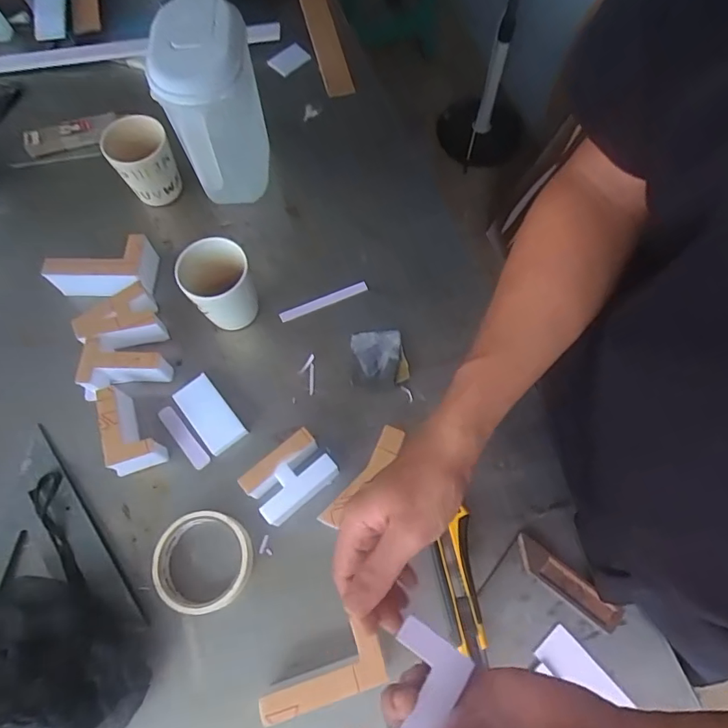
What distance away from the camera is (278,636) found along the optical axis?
1.567ft

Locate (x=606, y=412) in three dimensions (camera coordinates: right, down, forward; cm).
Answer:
(17.2, 3.5, 35.6)

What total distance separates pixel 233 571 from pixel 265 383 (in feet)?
0.643

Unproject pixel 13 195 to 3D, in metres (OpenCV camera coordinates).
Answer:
(-0.496, -0.238, 0.712)

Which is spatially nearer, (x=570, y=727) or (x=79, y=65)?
(x=570, y=727)

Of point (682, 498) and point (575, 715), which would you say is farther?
point (682, 498)

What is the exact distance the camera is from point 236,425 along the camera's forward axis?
0.541 m

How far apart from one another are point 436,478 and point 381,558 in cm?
6.0

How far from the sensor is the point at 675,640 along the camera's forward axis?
452 mm

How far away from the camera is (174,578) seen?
50.4 centimetres

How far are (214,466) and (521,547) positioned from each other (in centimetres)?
32.4

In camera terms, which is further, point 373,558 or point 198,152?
point 198,152

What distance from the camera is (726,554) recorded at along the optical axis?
0.275 m

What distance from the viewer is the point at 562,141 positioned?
1189 mm

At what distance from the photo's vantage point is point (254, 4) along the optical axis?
782mm

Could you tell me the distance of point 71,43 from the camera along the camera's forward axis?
809mm

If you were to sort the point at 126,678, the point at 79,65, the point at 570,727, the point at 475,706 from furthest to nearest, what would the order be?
the point at 79,65
the point at 126,678
the point at 475,706
the point at 570,727

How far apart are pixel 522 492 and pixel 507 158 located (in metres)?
1.460

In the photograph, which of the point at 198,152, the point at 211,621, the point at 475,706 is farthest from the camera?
the point at 198,152

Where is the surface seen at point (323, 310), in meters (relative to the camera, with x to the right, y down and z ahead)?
(-0.048, -0.064, 0.602)

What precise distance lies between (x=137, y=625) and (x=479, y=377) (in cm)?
39.0

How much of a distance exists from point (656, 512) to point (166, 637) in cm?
43.7

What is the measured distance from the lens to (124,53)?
2.596 ft
